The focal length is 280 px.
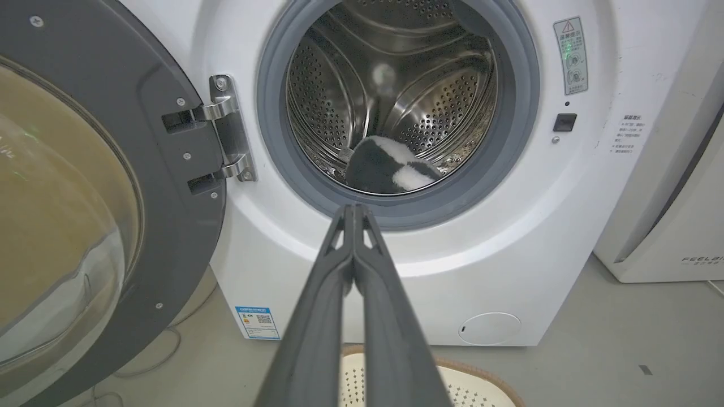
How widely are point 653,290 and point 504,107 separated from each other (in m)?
0.732

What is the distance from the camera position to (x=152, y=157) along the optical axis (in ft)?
0.914

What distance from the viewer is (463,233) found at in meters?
0.424

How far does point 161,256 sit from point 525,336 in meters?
0.629

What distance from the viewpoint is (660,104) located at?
0.950 feet

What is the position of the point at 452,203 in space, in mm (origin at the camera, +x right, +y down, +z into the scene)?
(137, 9, 396)

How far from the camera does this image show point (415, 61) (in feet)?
2.122

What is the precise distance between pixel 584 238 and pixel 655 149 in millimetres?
403

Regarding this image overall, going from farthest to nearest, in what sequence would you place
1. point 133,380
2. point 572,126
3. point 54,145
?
point 133,380
point 572,126
point 54,145

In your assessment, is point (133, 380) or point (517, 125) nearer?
point (517, 125)

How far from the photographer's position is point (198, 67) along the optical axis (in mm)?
312

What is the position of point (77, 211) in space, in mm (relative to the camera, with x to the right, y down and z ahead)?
(-206, 10, 197)

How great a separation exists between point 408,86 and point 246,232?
51.0 cm

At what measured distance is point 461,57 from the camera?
0.634 m

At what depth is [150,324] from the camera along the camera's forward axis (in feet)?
1.112

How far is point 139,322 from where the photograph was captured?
1.073ft

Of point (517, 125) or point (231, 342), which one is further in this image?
point (231, 342)
